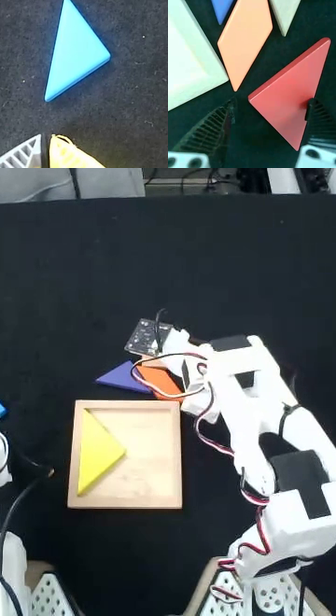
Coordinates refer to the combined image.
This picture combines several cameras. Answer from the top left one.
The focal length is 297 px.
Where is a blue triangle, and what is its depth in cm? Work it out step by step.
Location: (75, 51)
Opposite edges: (54, 48), (109, 59)
Size in the image = sqrt((109 - 54)^2 + (59 - 48)^2) = 56 px
Actual size: about 2.4 cm
Distance from the camera = focal length * actual size / size in the image = 297 * 2.4 / 56 = 12.7 cm
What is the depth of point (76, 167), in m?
0.11
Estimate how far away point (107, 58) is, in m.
0.12
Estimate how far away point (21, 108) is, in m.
0.14
